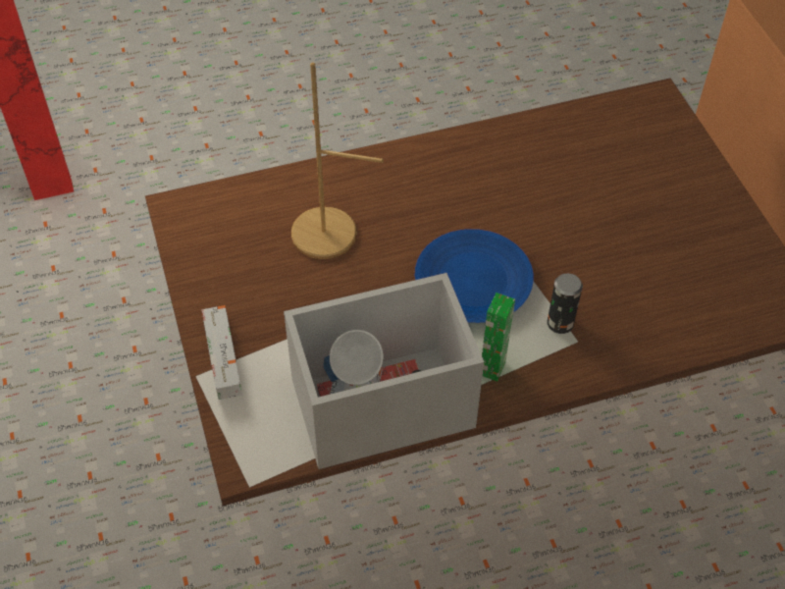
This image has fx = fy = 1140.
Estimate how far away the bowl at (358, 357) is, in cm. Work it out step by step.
Real size ≈ 9.2 cm
Opposite edges: (330, 357), (382, 357)
Size in the image = 382 − 330 = 52 px
Depth = focal length × real size / size in the image = 1140 × 9.2 / 52 = 201.7 cm
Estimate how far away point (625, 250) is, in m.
2.357
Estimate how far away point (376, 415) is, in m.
1.959
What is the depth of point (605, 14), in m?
4.035
